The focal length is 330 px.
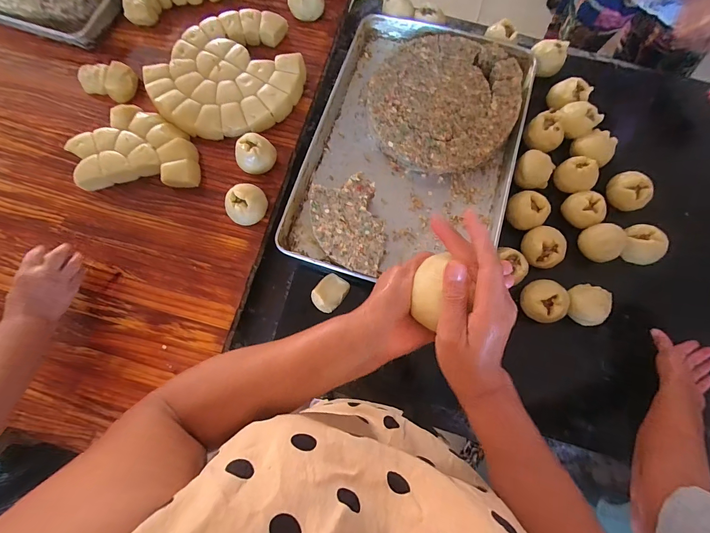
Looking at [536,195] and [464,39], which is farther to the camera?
[464,39]

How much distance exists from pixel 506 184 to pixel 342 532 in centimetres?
62.9

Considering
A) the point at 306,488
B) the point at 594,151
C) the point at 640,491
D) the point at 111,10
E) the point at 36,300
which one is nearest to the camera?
the point at 306,488

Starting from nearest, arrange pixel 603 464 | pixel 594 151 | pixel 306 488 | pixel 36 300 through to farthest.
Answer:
pixel 306 488, pixel 36 300, pixel 603 464, pixel 594 151

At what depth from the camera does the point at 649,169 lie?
77.8 centimetres

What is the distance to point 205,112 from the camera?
0.666 metres

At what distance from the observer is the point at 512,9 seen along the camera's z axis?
171.1 cm

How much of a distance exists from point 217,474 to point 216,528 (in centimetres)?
4.4

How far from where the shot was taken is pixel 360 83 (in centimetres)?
77.2

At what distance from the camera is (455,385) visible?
0.295m

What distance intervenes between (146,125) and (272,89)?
10.54 inches

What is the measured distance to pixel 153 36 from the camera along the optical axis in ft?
2.592

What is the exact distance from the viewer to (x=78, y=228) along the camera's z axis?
2.181 ft

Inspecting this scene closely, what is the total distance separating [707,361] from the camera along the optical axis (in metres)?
0.598

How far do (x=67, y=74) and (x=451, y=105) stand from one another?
93.6 centimetres

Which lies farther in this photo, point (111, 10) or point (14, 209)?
point (111, 10)

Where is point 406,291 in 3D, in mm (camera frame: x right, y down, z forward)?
(47, 23, 308)

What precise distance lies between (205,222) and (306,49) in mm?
447

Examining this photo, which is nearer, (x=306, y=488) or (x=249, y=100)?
(x=306, y=488)

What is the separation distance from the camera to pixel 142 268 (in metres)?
0.632

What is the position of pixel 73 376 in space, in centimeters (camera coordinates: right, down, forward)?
(-50.3, 19.6, 59.4)

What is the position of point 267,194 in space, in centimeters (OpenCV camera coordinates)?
(-17.3, -14.1, 65.5)

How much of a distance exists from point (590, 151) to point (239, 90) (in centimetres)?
72.6
